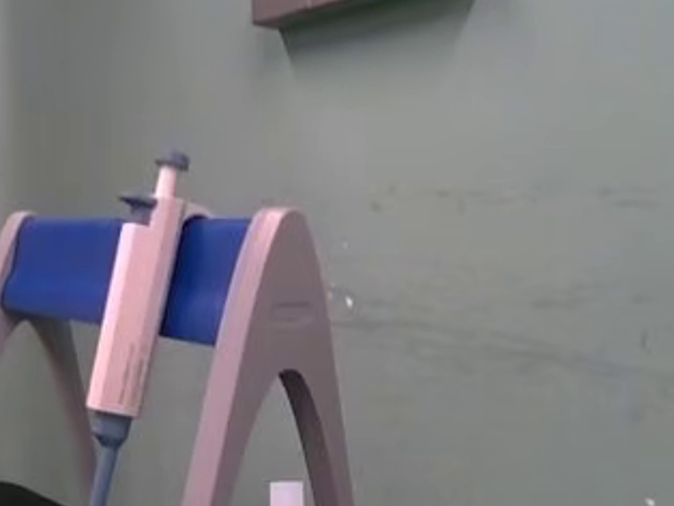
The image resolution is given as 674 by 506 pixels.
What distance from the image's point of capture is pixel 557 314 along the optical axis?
730 mm

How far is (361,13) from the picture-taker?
2.871ft

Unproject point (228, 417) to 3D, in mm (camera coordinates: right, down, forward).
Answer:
(-52, 78, 395)

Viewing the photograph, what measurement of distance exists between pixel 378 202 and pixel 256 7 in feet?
0.832

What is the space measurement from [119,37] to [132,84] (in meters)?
0.072

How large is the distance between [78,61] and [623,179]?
0.835 meters

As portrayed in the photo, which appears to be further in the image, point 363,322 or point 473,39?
point 363,322

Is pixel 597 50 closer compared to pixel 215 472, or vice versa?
pixel 215 472

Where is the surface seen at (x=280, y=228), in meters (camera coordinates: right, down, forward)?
(-0.028, -0.011, 0.414)

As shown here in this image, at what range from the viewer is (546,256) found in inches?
29.04

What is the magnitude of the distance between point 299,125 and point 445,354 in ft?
0.987

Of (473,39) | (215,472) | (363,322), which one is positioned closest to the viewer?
(215,472)

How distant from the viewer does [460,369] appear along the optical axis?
0.792m

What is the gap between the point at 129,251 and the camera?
44.1 cm

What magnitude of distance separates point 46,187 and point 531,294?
84.7 cm

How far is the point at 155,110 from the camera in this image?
111.0 cm

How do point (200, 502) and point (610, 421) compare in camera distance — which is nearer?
point (200, 502)

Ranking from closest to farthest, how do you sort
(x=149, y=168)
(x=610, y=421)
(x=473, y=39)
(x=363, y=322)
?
(x=610, y=421)
(x=473, y=39)
(x=363, y=322)
(x=149, y=168)

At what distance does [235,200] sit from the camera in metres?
1.005

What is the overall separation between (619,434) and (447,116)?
31.8 centimetres

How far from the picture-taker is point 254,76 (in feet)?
3.218

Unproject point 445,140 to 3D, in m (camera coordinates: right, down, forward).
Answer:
(0.096, -0.100, 0.809)

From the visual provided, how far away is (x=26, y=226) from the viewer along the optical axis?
1.950 ft
